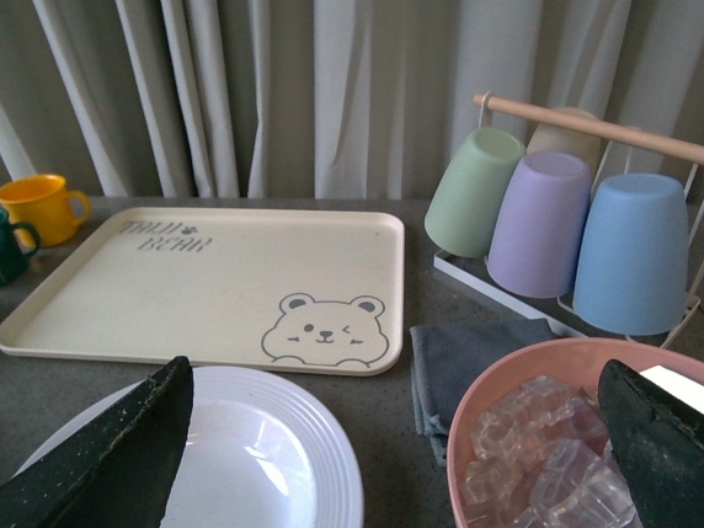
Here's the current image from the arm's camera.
camera-to-point (360, 394) distance	39.0cm
depth reading for point (661, 353)	29.2cm
point (629, 234) camera distance	33.6cm
depth offset point (307, 214) relative to point (579, 131)	20.0cm
